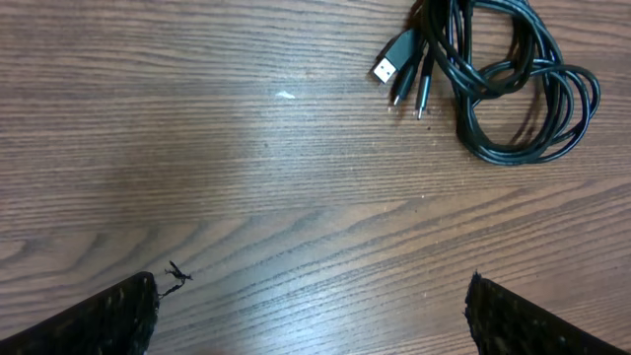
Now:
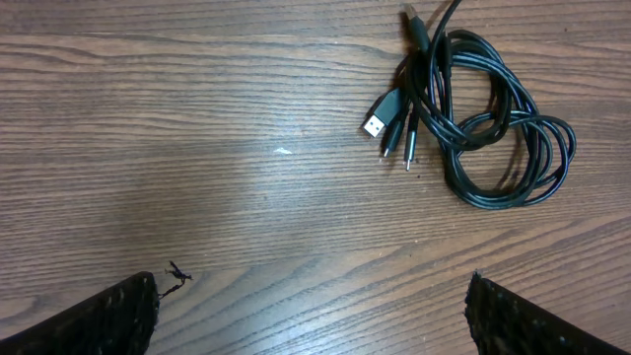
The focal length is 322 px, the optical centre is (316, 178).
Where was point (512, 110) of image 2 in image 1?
[534, 59]
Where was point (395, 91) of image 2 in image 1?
[409, 32]
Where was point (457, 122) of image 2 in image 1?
[476, 69]
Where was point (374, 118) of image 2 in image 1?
[385, 62]
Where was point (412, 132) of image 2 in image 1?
[426, 78]
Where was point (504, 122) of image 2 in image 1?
[525, 71]
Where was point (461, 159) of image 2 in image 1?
[476, 111]
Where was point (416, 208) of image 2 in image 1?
[425, 162]
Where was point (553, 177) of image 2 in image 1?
[571, 134]
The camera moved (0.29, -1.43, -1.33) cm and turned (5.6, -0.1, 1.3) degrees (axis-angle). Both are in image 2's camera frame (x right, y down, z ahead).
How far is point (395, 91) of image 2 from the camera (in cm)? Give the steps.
Match in image 1: (409, 32)
Lens distortion: small
With the camera's turn undone = (409, 32) rotated by (-5.6, 0.1, -1.3) degrees = (403, 66)
Parallax in y = 66 - 91 = -25 px
Pixels from centre = 66 - 178 = -112 px
Depth = (focal length * move down - pixels from centre * move ahead) / parallax = (322 * (-1.43) - (-112) * (-1.33)) / (-25) = (-460.46 - 148.96) / (-25) = -609.42 / (-25) = 24.4 cm
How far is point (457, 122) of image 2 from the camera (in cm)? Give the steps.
Match in image 1: (476, 69)
Lens distortion: small
With the camera's turn undone = (476, 69) rotated by (-5.6, 0.1, -1.3) degrees = (470, 100)
Parallax in y = 100 - 122 = -22 px
Pixels from centre = 100 - 178 = -78 px
Depth = (focal length * move down - pixels from centre * move ahead) / parallax = (322 * (-1.43) - (-78) * (-1.33)) / (-22) = (-460.46 - 103.74) / (-22) = -564.2 / (-22) = 25.6 cm
